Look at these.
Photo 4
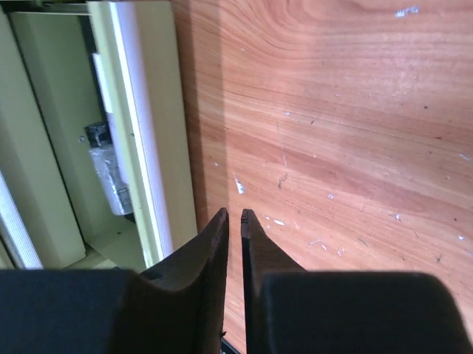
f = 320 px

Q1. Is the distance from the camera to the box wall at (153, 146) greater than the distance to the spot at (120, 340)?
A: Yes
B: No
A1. A

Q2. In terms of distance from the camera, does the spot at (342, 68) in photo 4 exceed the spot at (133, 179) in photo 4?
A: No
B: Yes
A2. A

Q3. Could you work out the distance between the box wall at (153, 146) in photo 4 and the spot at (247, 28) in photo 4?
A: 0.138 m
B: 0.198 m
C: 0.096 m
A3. C

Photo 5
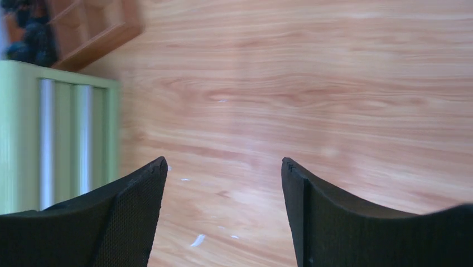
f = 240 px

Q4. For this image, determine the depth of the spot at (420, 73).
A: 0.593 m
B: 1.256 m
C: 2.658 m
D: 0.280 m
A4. D

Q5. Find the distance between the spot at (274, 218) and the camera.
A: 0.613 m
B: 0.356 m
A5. B

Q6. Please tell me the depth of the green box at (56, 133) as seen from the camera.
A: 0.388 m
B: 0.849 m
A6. A

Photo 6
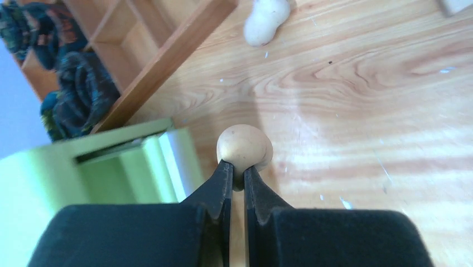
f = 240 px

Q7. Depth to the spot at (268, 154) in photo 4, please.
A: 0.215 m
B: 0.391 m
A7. A

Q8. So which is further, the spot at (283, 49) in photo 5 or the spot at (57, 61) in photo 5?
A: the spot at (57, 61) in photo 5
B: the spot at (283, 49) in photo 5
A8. A

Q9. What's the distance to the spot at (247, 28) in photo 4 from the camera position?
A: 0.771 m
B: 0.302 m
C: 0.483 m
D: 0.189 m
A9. D

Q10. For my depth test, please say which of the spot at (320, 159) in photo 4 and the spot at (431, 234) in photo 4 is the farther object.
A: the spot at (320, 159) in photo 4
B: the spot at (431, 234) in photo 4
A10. A

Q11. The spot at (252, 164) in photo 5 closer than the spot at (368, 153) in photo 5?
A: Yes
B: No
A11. B

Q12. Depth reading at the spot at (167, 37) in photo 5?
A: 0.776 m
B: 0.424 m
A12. B

